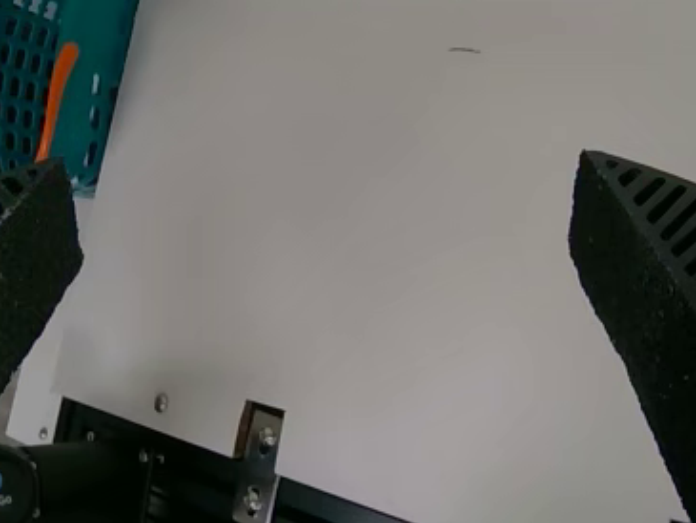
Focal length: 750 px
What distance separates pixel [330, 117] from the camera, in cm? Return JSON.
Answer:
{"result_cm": 52.8}
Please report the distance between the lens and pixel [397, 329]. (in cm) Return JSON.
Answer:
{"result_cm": 46.7}
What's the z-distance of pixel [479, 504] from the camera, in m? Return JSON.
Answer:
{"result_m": 0.417}
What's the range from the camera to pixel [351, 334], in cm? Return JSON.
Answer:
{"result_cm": 48.8}
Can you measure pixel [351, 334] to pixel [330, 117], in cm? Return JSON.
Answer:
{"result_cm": 15.5}
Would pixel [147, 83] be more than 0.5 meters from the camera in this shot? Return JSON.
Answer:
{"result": true}
